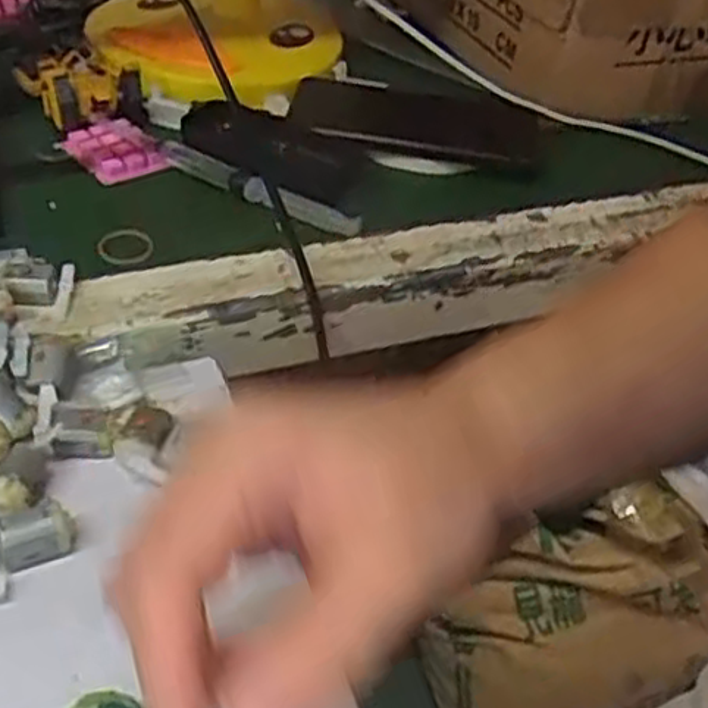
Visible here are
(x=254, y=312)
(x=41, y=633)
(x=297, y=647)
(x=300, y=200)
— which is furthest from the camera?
(x=300, y=200)

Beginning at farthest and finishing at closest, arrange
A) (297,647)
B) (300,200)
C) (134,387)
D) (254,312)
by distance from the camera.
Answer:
(300,200), (254,312), (134,387), (297,647)

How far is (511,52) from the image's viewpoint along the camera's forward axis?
0.68 m

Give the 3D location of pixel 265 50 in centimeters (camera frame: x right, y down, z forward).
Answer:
(-6.5, -22.2, 68.5)

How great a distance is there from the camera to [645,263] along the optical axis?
0.41 metres

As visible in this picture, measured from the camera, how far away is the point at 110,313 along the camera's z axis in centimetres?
45.9

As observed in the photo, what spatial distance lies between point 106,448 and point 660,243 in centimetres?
25.0

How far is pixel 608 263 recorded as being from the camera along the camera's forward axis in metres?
0.56

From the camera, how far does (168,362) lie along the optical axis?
460 millimetres

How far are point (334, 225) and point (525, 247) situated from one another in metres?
0.11

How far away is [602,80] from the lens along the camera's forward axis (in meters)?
0.66

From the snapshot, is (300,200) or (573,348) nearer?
(573,348)

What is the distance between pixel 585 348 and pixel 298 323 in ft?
0.60

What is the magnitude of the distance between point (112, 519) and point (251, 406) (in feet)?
0.48

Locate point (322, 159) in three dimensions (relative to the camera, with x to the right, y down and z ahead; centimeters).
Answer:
(-2.0, -12.3, 59.5)

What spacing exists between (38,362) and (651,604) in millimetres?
734

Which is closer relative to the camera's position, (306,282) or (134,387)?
(134,387)

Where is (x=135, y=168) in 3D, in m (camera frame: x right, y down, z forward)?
(-0.134, -0.114, 0.576)

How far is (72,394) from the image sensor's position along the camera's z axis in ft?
1.40

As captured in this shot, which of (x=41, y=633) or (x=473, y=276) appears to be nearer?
(x=41, y=633)

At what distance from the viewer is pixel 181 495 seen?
0.25 metres

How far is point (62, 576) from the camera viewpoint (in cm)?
36.4

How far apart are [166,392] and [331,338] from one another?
0.10 metres
